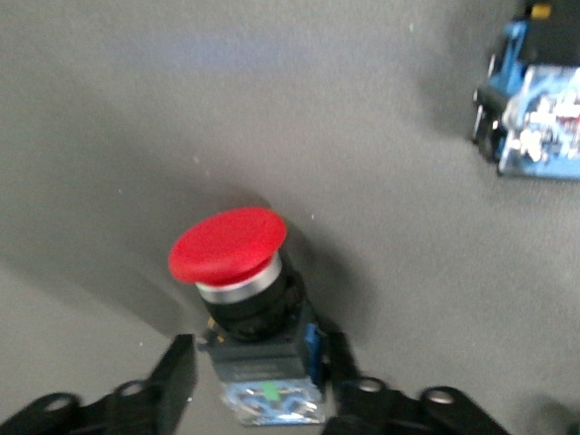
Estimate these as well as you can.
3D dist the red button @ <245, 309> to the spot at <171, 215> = 5.3 centimeters
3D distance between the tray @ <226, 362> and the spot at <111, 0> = no tray in view
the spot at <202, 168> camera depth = 13.6 centimeters
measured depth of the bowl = not in frame
